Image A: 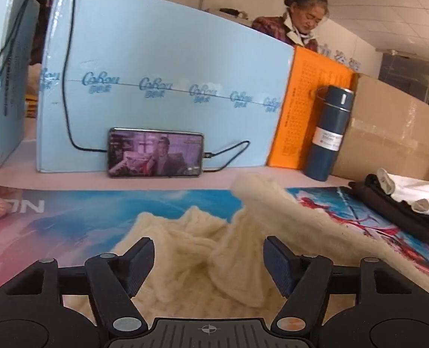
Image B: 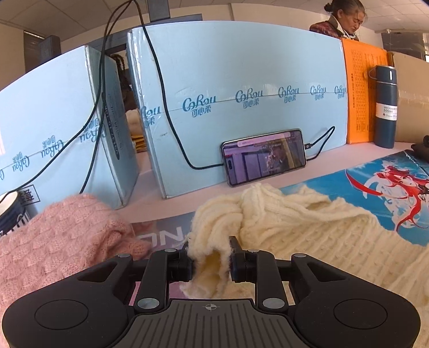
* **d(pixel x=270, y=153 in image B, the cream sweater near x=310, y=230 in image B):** 21.8 cm
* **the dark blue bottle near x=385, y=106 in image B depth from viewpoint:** 40.2 cm
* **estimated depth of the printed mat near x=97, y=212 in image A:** 30.1 cm
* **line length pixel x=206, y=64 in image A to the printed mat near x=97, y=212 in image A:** 29.5 cm
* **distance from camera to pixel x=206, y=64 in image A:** 44.3 cm
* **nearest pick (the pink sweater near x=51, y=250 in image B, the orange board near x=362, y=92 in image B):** the pink sweater
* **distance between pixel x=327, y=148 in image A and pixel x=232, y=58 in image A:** 30.3 cm
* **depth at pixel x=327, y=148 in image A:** 60.4 cm
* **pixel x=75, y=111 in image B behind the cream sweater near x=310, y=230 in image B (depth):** 10.1 cm
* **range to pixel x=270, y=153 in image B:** 36.3 cm
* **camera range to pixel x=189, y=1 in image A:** 356.6 cm
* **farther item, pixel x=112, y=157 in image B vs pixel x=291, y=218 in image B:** pixel x=112, y=157 in image B
